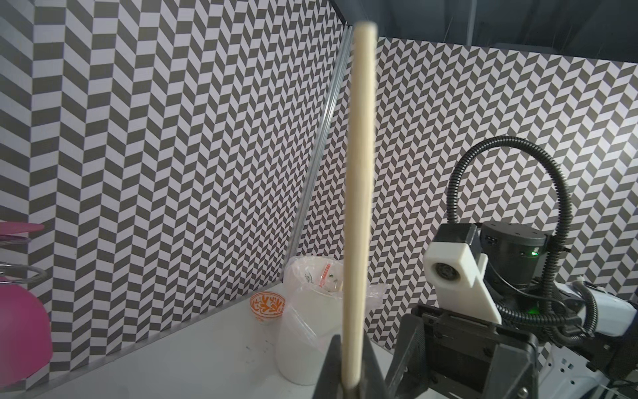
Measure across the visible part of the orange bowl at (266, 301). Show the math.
True size ≈ 8.9 cm
Opposite edges: (264, 291), (271, 320)
Apparent size = √((271 - 264)² + (320 - 291)²) = 30 px
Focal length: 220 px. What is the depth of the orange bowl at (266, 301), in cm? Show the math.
Distance = focal length × true size / apparent size = 220 × 8.9 / 30 = 65.3 cm
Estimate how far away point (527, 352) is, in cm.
15.6
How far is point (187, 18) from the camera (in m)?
0.397
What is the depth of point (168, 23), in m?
0.378
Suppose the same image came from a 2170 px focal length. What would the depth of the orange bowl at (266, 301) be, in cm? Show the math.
Distance = focal length × true size / apparent size = 2170 × 8.9 / 30 = 643.8 cm
